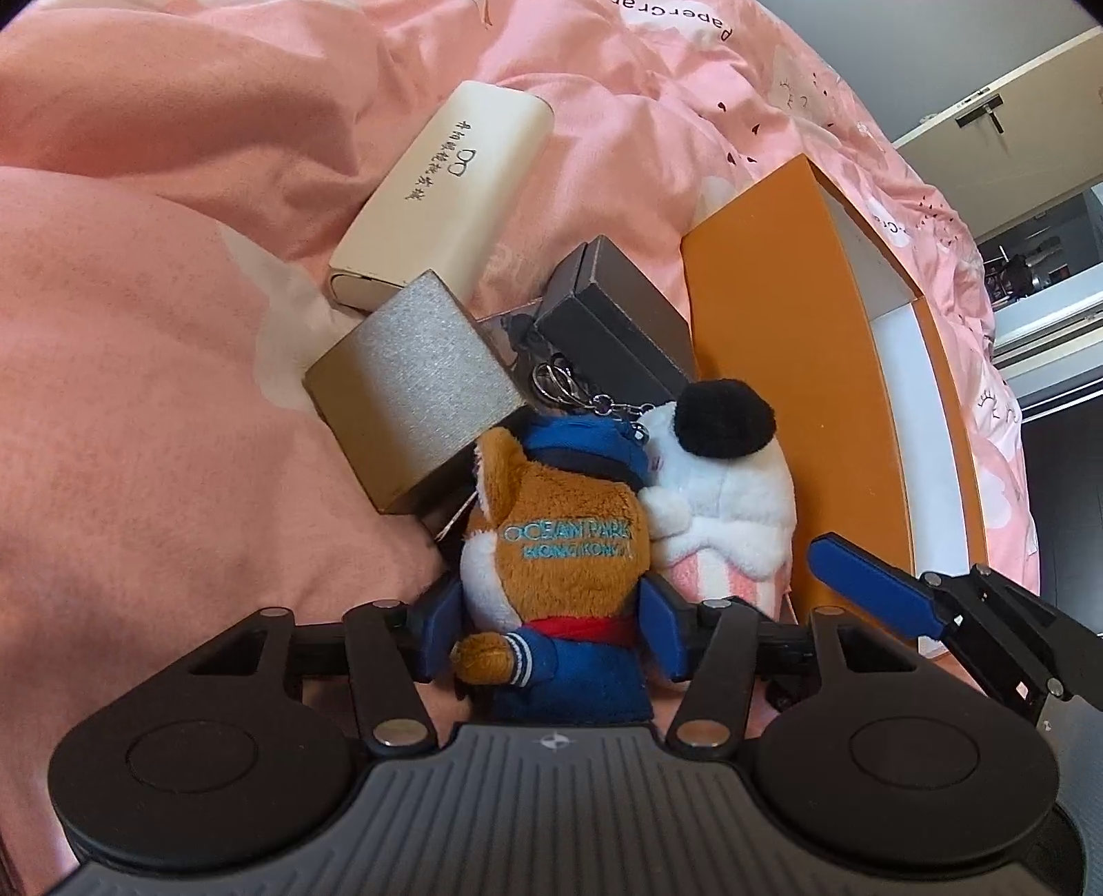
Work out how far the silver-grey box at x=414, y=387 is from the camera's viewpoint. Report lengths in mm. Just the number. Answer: 157
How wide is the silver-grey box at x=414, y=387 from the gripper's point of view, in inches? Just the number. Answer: 2.3
